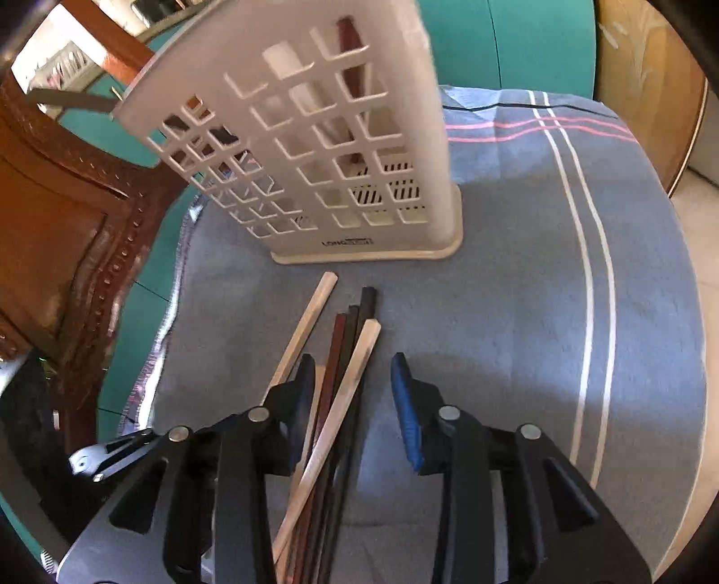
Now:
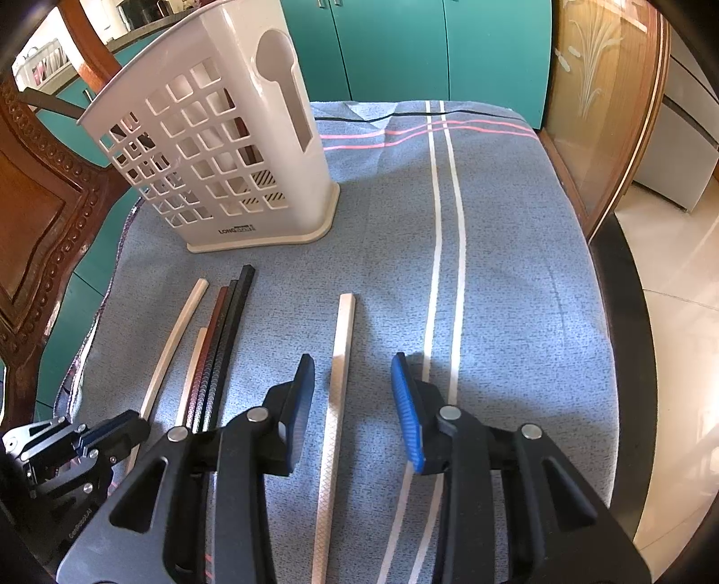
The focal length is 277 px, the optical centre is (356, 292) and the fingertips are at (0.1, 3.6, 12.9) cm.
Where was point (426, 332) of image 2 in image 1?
[583, 369]
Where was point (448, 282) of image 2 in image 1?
[602, 316]
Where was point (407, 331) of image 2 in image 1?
[564, 367]
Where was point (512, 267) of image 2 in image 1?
[650, 302]
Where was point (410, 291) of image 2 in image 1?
[564, 323]
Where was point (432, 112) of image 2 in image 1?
[537, 105]
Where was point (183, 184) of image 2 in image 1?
[279, 189]
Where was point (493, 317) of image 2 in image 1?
[636, 356]
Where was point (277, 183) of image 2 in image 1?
[422, 195]
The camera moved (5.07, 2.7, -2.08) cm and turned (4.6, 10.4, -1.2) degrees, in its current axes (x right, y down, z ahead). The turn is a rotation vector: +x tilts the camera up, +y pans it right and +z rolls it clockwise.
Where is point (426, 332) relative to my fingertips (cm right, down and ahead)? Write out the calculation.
Same point in image 1: (583, 369)
Lens distortion: too large to triangulate
Depth ≈ 12.4 cm
Right of the camera ≈ 3.3 cm
Down from the camera ≈ 1.8 cm
Offset = (right, down, depth) - fingertips = (3.3, 1.8, 12.4) - (0.1, 3.6, 12.9) = (3.2, -1.8, -0.5) cm
Between the fingers? no
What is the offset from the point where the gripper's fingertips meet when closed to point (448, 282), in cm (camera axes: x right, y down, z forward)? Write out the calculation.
Same point in image 1: (602, 316)
Lens distortion: too large to triangulate
Depth ≈ 13.0 cm
Right of the camera ≈ 4.5 cm
Down from the camera ≈ -0.5 cm
Offset = (right, down, depth) - fingertips = (4.5, -0.5, 13.0) - (0.1, 3.6, 12.9) = (4.4, -4.1, 0.1) cm
Between the fingers? no
